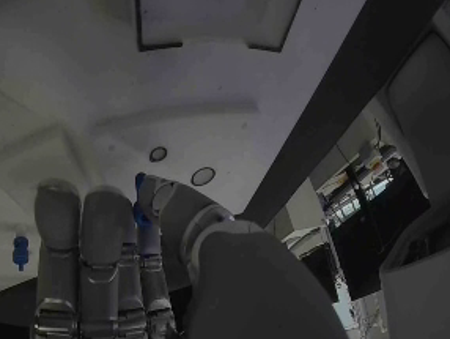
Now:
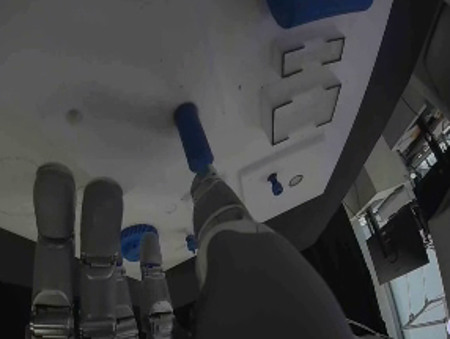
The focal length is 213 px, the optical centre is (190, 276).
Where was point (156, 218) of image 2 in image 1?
out of view
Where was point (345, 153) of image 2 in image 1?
[282, 158]
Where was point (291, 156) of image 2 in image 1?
[196, 123]
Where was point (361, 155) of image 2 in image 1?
[300, 170]
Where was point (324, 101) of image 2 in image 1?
out of view
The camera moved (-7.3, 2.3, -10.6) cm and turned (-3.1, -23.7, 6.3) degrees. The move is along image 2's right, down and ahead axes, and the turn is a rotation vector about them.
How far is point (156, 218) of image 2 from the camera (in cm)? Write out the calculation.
Match in image 1: out of view, so can't triangulate
Depth by eye ~ 24.8 cm
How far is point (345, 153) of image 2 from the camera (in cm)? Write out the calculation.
Match in image 1: (282, 158)
Lens distortion: too large to triangulate
Depth by eye ~ 24.5 cm
